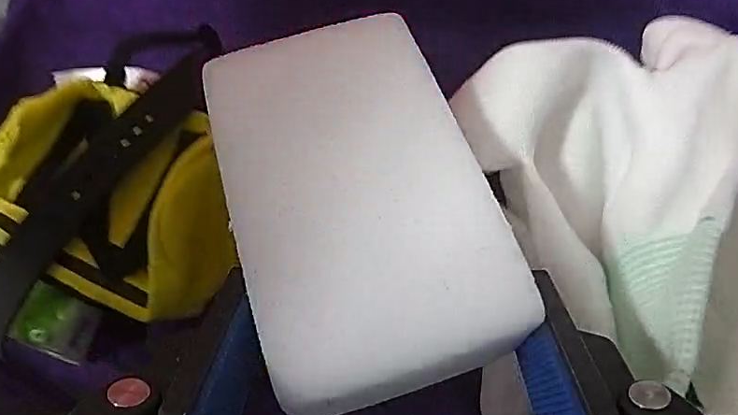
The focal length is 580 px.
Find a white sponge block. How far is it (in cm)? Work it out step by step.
Location: (385, 269)
Opposite edges: (237, 248), (483, 175)
Apparent size = sqrt((483 - 237)**2 + (248 - 175)**2) = 257 px
True size ~ 4.9 cm
Distance from the camera = focal length * true size / apparent size = 580 * 4.9 / 257 = 11.1 cm
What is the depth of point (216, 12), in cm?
23.0
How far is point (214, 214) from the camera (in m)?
0.166
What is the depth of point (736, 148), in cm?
10.7
